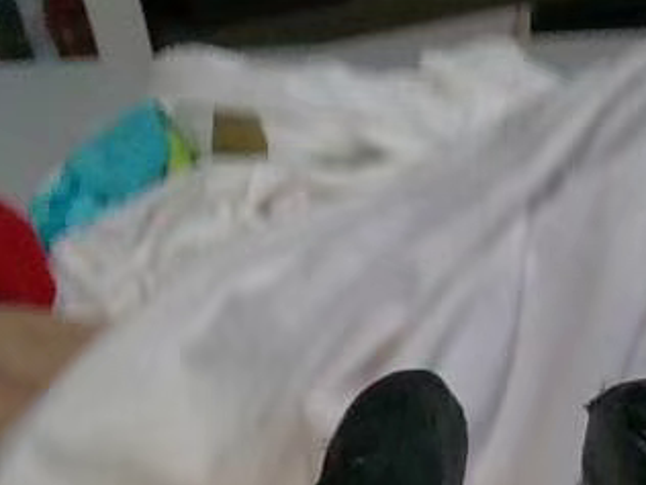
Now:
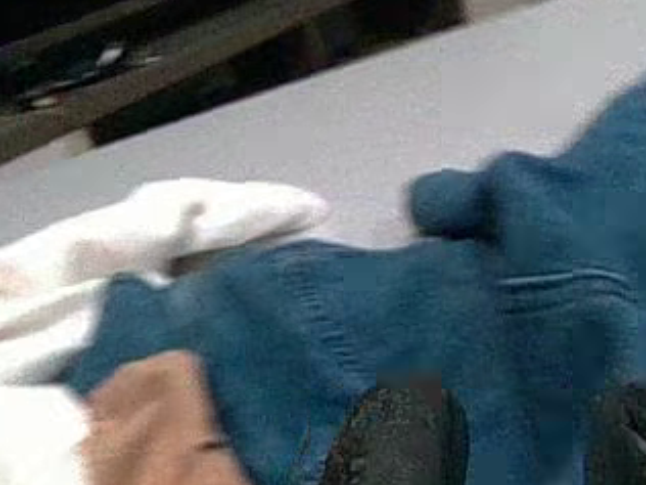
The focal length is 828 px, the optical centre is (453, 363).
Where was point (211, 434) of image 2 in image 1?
out of view
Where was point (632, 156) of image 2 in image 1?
out of view
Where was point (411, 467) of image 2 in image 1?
on the gripper
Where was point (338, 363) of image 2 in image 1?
out of view
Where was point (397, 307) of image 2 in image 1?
out of view
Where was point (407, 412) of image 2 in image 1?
on the gripper
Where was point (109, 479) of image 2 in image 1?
out of view
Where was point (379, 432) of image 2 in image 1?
on the gripper
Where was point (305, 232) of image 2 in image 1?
out of view
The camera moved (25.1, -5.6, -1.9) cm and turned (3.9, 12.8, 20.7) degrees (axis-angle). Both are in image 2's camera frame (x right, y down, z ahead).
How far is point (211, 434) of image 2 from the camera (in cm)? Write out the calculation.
Same point in image 1: out of view, so can't triangulate
Estimated depth ≈ 23.7 cm
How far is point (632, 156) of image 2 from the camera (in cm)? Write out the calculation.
Same point in image 1: out of view, so can't triangulate
Estimated depth ≈ 29.1 cm
